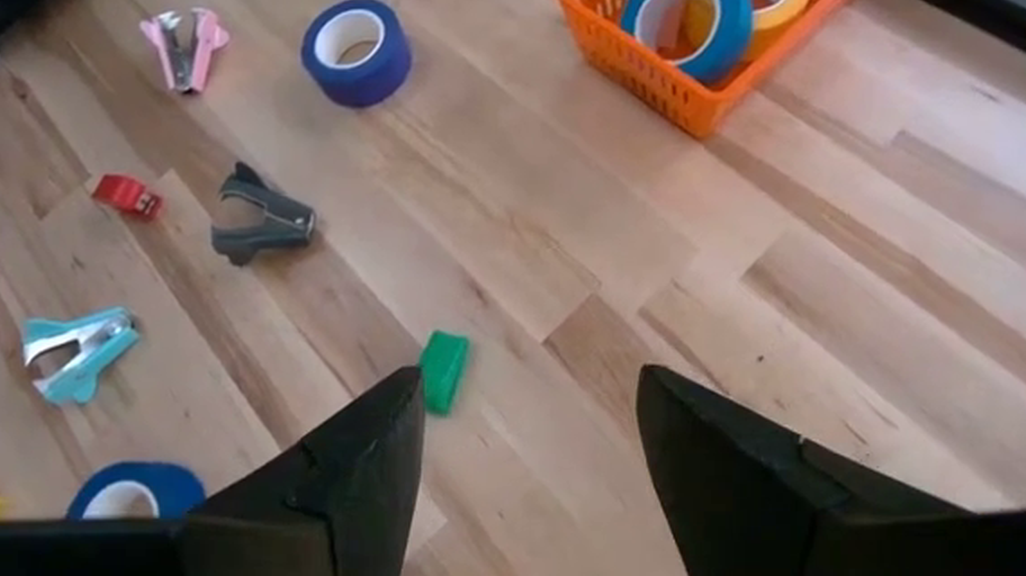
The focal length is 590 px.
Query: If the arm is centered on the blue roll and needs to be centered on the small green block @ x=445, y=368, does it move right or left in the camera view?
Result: left
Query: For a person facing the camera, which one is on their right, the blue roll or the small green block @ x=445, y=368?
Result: the small green block
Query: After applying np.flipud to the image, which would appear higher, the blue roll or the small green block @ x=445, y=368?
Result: the small green block
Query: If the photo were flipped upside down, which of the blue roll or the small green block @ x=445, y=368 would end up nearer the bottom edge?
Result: the blue roll
